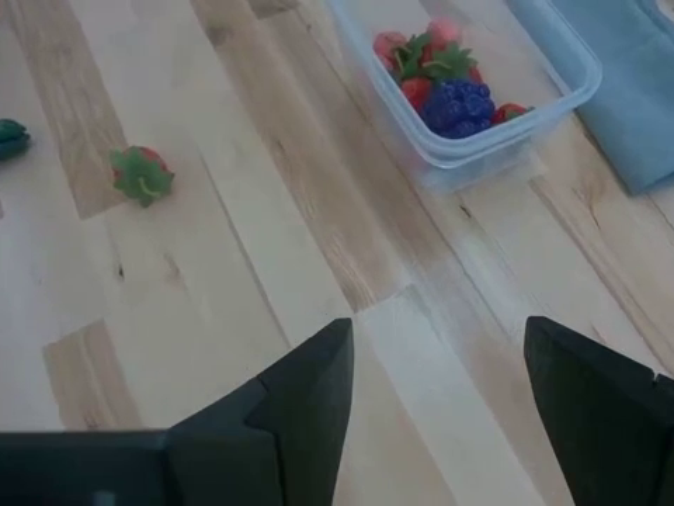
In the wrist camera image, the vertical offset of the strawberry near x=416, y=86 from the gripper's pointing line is 5 cm up.
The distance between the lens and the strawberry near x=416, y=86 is 32 cm.
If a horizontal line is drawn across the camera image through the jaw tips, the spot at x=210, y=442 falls below it.
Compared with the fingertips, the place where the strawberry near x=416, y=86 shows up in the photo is higher.
